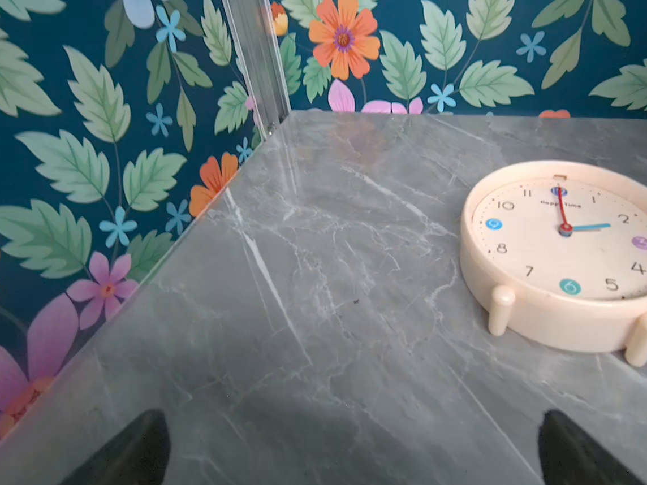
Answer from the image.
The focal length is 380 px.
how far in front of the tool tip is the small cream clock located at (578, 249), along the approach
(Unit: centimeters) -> 12.6 centimeters
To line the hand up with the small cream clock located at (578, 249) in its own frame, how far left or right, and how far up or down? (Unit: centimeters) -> right: 12.8 centimeters; down: 2.8 centimeters
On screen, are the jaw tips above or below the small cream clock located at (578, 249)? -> below
